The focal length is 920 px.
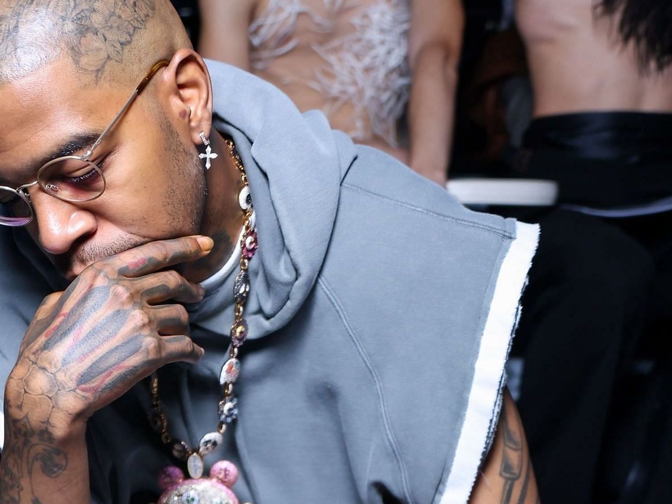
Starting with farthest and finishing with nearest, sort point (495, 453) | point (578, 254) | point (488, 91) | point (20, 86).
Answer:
point (488, 91)
point (578, 254)
point (495, 453)
point (20, 86)

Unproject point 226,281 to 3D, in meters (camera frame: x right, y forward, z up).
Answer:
(-0.14, 1.15, -0.04)

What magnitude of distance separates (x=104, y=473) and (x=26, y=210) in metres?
0.39

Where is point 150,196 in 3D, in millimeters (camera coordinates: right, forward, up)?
(-204, 1006, 62)

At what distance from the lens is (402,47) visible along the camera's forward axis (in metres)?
2.32

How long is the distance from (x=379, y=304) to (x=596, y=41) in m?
1.46

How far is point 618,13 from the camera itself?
2311 mm

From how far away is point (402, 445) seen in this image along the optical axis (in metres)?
1.10

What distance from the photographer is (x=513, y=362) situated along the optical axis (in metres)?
2.32

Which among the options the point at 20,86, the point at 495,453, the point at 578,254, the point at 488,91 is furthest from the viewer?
the point at 488,91

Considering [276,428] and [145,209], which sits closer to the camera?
[145,209]

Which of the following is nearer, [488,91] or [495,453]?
[495,453]

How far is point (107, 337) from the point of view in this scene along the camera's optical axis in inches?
38.4

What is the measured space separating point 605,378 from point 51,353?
121cm

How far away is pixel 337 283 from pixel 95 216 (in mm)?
305

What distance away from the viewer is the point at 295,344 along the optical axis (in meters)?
1.16

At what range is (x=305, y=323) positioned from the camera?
3.79ft

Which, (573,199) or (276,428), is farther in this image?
(573,199)

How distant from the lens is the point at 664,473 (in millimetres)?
2018

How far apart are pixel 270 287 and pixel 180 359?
15 centimetres

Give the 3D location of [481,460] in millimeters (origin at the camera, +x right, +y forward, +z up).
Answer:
(168, 1087, -242)

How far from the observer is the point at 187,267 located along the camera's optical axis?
1106 mm

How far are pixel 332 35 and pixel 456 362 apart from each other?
4.43 feet
